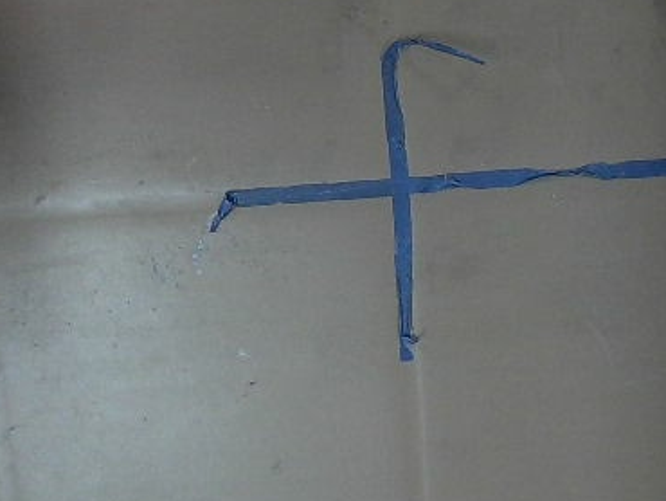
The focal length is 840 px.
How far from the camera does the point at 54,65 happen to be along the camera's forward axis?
47.0 cm

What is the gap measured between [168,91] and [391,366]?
0.666ft

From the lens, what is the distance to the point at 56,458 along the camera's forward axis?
508 millimetres

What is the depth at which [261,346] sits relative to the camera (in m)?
0.492

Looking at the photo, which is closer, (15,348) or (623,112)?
(623,112)

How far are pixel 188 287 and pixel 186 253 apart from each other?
2.0 centimetres

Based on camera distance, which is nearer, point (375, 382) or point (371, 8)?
point (371, 8)

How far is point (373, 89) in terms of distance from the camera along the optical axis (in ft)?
1.526

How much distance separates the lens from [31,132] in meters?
0.476

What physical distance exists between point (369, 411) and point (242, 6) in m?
0.243

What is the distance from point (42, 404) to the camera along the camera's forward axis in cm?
50.2

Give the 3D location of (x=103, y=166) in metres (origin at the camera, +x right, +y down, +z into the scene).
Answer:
(-0.131, -0.048, 0.478)

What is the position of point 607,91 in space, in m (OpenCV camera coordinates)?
(0.152, -0.088, 0.460)

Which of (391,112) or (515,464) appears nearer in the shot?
(391,112)

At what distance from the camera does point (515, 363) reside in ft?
1.598

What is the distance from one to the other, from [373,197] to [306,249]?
49 millimetres

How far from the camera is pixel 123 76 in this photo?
1.540ft

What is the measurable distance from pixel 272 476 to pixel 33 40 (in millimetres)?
287

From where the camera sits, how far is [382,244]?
0.479m

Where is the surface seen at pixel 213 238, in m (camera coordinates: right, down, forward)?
(-0.069, -0.007, 0.482)

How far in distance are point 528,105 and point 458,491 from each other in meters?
0.230
